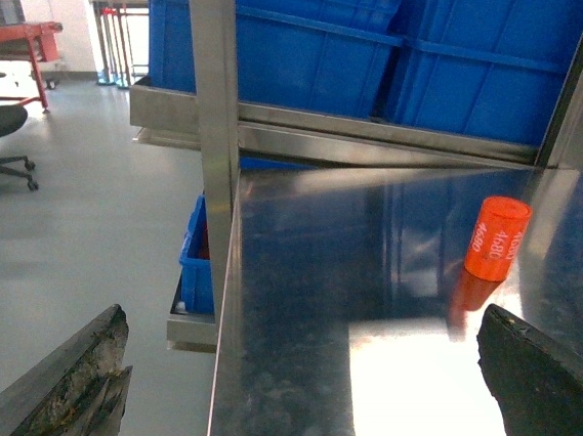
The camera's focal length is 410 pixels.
depth at the capacitor: 43.0 cm.
the capacitor overall length: 9.4 cm.
